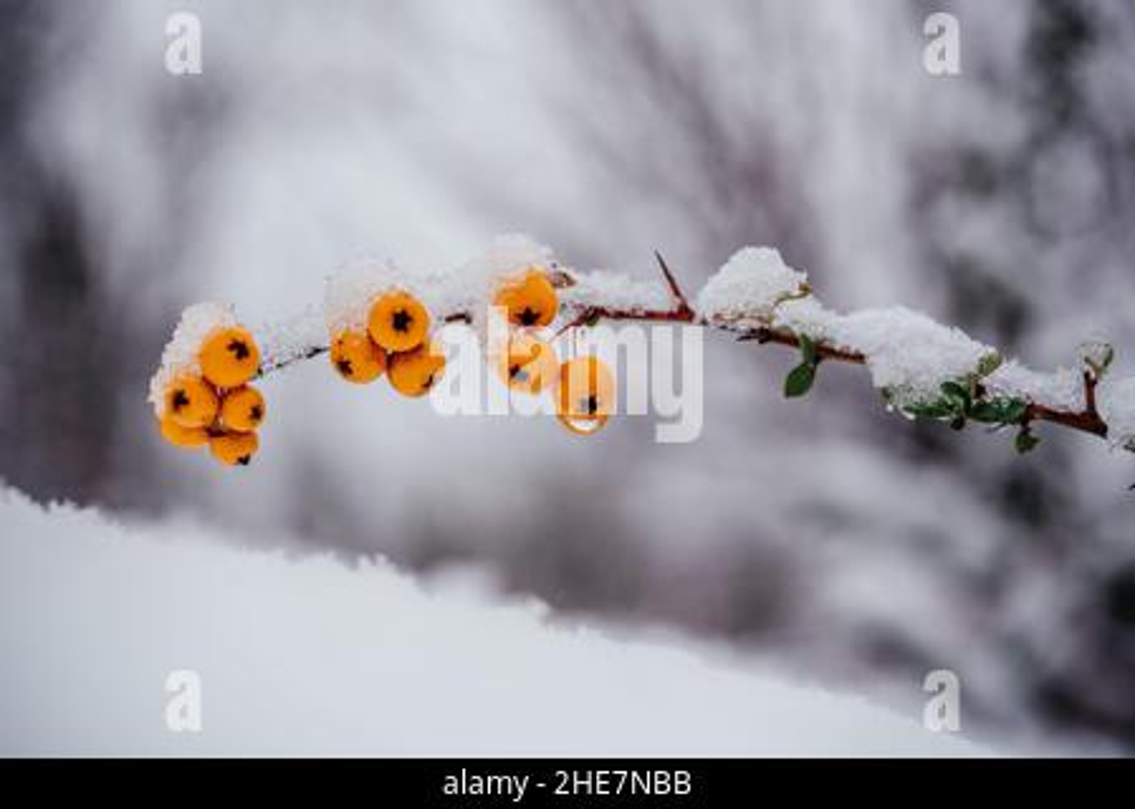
[INFO] dist the pyracantha branch at (769, 337) to the orange berry at (527, 362): 3.1 cm
[INFO] sensor-to-snow-covered berry at (585, 393) distance: 17.8 cm
[INFO] Euclidean distance the snow-covered berry at (585, 393) to the point at (845, 342): 3.6 cm
[INFO] measured depth of the pyracantha branch at (769, 337): 15.8 cm
[INFO] the orange berry at (527, 362) camera range: 17.1 cm
